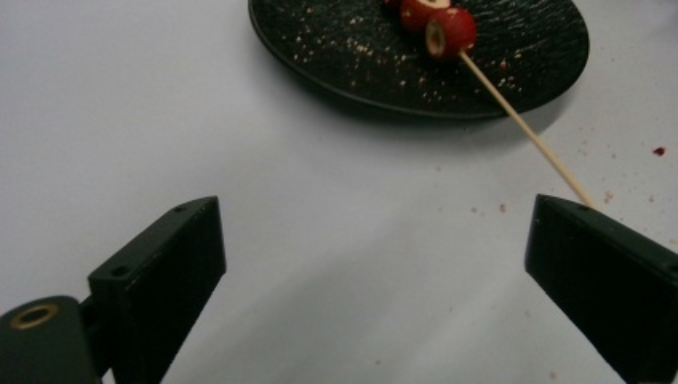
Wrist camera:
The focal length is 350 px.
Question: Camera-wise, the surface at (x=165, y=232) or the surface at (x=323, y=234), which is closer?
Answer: The surface at (x=165, y=232).

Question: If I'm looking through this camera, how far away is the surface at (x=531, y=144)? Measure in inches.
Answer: 7.3 in.

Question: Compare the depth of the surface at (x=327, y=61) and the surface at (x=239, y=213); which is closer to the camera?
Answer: The surface at (x=239, y=213).

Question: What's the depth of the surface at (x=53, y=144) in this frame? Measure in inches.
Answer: 6.6 in.

